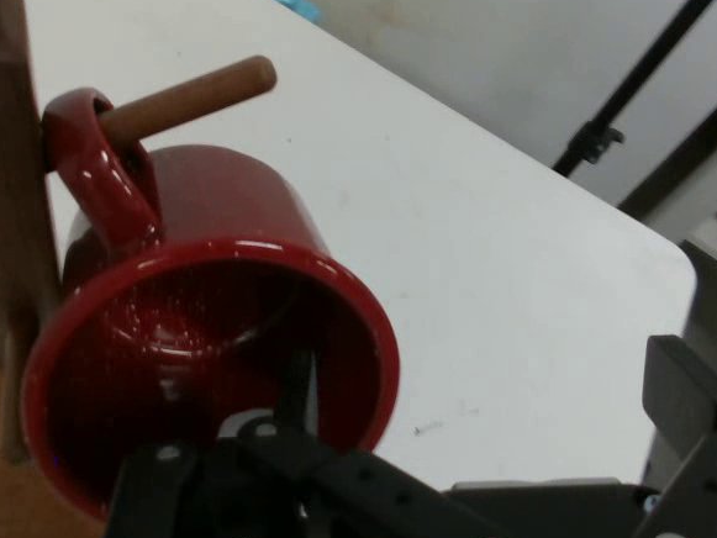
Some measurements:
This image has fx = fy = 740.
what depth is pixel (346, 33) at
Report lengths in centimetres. approximately 101.8 centimeters
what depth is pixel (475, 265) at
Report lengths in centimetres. approximately 55.0 centimeters
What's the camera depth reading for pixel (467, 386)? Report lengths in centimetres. approximately 49.7 centimeters
